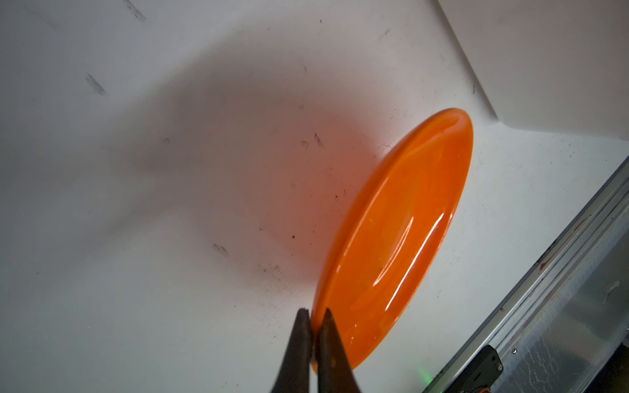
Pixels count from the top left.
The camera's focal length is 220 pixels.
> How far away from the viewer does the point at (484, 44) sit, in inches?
about 6.2 inches
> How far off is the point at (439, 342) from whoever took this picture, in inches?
about 11.0 inches
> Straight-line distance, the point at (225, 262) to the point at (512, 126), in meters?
about 0.268 meters
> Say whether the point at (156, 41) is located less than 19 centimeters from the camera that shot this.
yes
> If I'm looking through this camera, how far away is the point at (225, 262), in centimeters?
about 15.4 centimeters
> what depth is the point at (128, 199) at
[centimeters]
about 12.5 centimeters
